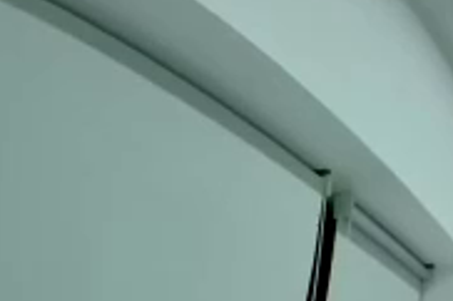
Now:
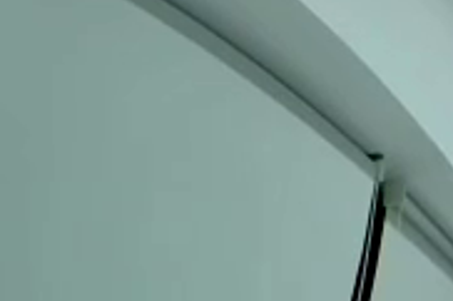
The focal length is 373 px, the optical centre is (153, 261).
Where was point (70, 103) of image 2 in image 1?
[23, 140]
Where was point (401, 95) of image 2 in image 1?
[343, 115]
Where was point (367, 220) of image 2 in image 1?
[316, 233]
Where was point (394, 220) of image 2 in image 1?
[345, 230]
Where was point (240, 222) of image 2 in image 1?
[189, 244]
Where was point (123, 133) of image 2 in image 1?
[73, 166]
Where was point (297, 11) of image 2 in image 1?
[237, 41]
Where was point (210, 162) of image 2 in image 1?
[158, 190]
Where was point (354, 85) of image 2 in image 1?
[297, 108]
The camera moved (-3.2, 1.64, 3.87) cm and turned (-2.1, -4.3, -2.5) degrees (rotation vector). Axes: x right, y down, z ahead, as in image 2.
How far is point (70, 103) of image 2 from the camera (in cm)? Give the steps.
Same point in image 1: (23, 140)
Lens distortion: too large to triangulate
Depth by eye ≈ 52.6 cm
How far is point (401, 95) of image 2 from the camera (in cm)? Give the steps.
Same point in image 1: (343, 115)
Lens distortion: too large to triangulate
Depth by eye ≈ 68.0 cm
